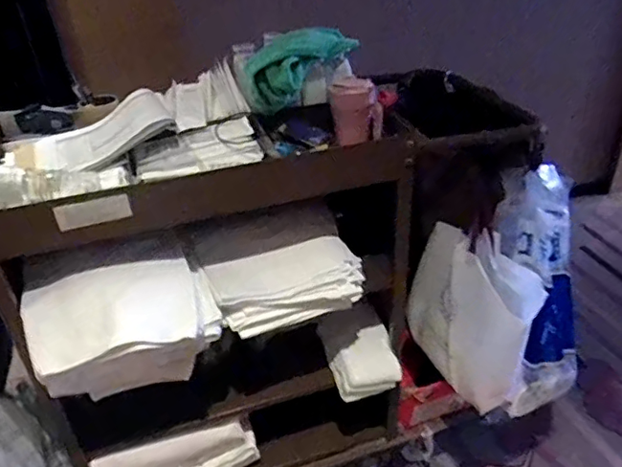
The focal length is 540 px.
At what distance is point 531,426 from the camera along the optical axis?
165.1 cm

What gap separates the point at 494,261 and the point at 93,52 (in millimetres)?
1332

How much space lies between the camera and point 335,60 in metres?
1.10

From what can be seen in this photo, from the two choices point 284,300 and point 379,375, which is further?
point 379,375

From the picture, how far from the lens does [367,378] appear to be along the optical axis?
47.87 inches

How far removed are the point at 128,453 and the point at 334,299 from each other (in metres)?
0.59

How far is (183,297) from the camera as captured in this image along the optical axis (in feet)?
3.12

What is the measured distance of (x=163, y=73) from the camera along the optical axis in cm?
168.8

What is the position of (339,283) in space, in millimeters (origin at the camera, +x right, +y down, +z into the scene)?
(56, 99, 1066)

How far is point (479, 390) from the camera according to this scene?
120.0cm

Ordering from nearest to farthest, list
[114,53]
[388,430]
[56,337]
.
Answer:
[56,337]
[388,430]
[114,53]

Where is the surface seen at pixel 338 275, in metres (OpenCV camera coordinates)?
(0.054, 0.083, 1.072)

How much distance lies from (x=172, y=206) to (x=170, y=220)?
0.02 metres

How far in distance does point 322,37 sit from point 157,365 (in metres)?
0.72

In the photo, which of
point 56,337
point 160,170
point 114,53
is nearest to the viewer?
point 56,337

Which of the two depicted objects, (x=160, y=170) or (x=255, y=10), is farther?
(x=255, y=10)

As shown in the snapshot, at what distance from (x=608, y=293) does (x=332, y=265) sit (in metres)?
1.56

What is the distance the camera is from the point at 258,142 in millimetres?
1050

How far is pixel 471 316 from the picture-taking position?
116.1 centimetres

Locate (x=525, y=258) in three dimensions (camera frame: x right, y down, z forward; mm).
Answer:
(462, 55, 1162)

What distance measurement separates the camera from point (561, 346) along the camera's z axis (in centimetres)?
124.5

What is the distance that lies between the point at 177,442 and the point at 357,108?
84.5 cm

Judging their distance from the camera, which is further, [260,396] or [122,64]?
[122,64]
